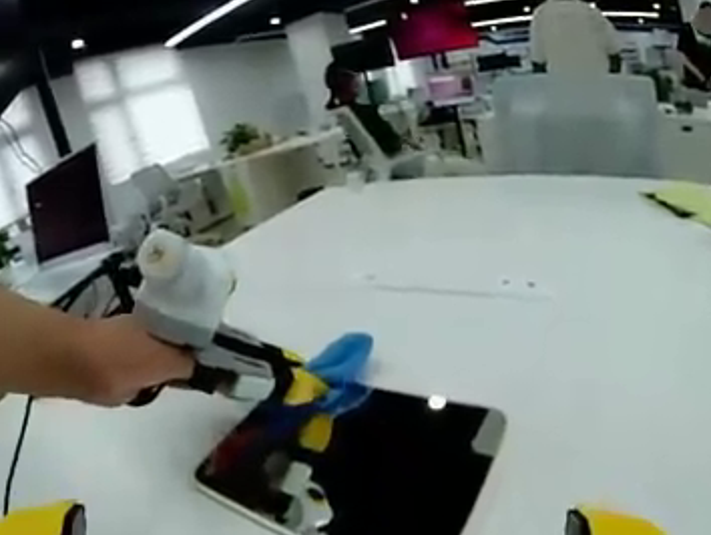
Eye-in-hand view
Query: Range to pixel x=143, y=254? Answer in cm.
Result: 26.9 centimeters.
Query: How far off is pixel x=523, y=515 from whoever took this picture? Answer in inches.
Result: 8.8 inches.
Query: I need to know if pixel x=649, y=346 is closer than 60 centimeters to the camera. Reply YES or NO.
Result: YES.
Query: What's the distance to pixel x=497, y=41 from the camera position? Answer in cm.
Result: 568.6 centimeters.
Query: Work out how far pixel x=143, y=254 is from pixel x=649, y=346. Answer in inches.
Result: 17.7 inches.
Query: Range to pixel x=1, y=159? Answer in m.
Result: 2.996 meters.
